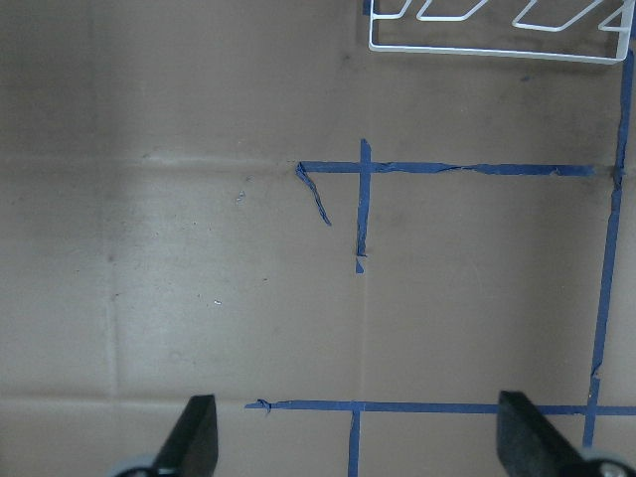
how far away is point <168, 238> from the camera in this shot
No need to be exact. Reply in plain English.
I'd estimate 0.45 m.
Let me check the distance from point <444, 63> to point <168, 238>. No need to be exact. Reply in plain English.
Around 0.31 m.
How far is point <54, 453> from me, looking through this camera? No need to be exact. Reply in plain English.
Roughly 0.48 m.
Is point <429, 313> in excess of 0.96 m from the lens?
No
